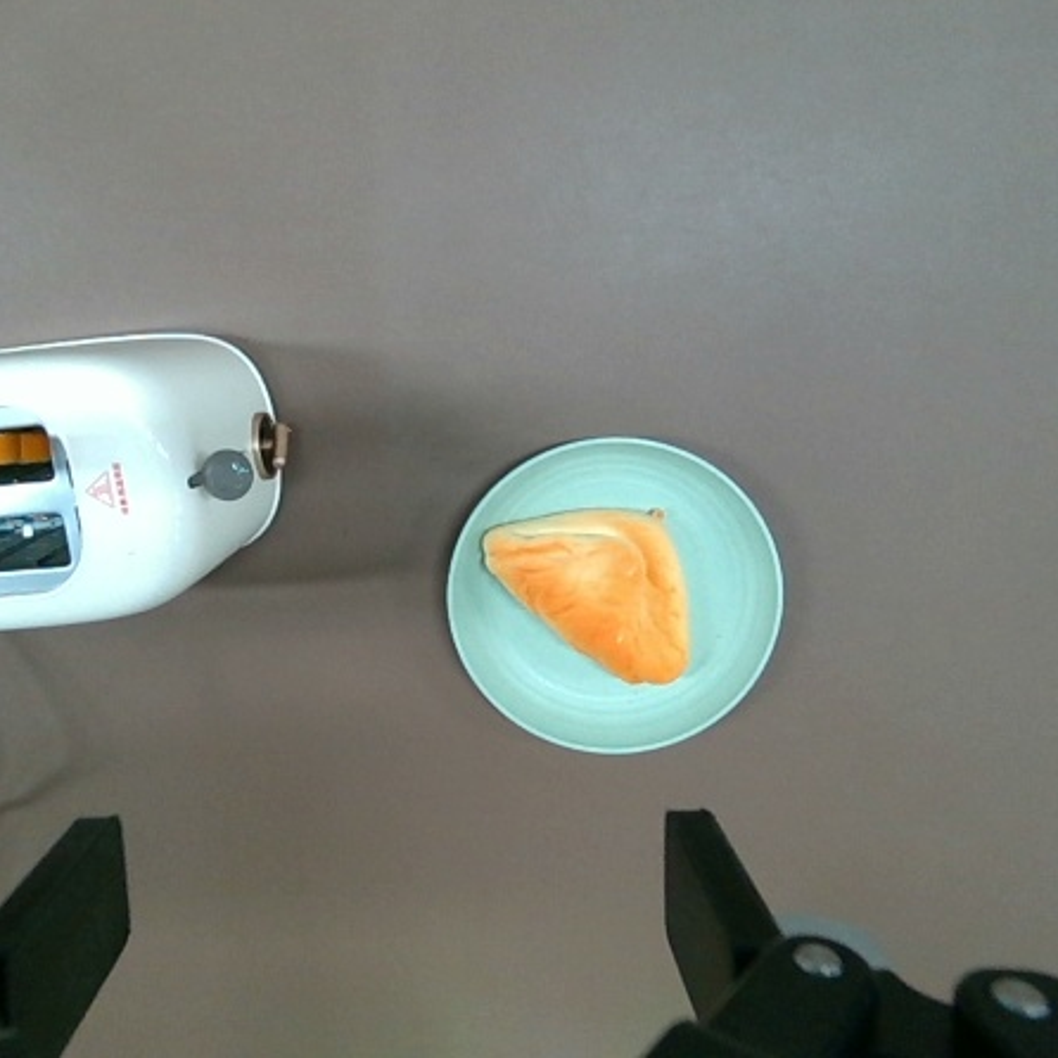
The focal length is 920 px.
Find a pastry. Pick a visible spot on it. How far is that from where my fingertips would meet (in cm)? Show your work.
Where the fingertips would meet: pixel (403, 805), depth: about 15.5 cm
Pastry: pixel (594, 589), depth: about 52.2 cm
Ahead = object depth - fingertip depth = 52.2 - 15.5 = 36.7 cm
Right of the fingertips: about 8.5 cm
Down from the fingertips: about 0.3 cm
Distance = sqrt(ahead^2 + right^2 + down^2) = sqrt(36.7^2 + 8.5^2 + 0.3^2) = 37.7 cm
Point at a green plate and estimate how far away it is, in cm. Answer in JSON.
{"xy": [722, 629], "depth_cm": 56.0}
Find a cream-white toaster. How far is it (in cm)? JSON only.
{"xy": [10, 475], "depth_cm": 43.1}
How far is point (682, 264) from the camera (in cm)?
52.7
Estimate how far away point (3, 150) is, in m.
0.55
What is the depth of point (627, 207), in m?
0.52
